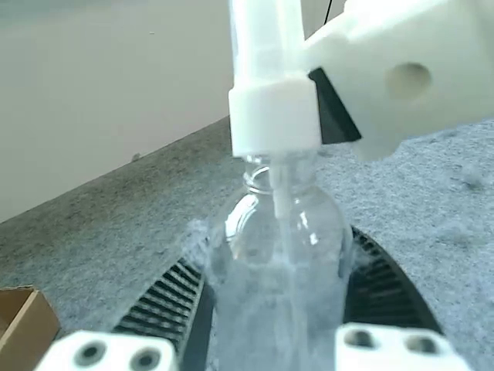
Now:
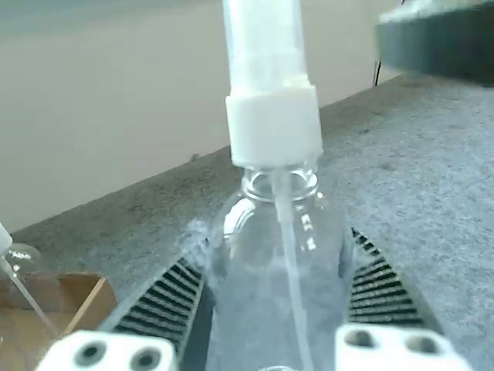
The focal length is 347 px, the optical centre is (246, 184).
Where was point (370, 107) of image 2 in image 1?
hidden
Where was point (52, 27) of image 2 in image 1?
out of view
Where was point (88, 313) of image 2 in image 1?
[19, 329]
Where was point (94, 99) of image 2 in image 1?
[18, 103]
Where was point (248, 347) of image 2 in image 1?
moved
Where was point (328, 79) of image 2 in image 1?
hidden
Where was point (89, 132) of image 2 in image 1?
[15, 138]
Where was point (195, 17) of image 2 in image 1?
[122, 12]
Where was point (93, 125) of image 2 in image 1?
[19, 131]
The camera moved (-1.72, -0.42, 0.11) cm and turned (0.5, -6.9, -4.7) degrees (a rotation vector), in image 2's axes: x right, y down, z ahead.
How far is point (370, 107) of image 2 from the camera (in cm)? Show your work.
Same point in image 1: hidden, so can't triangulate
Depth ≈ 56.8 cm
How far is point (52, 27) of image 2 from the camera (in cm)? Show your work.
Same point in image 1: out of view, so can't triangulate
Depth ≈ 38.1 cm
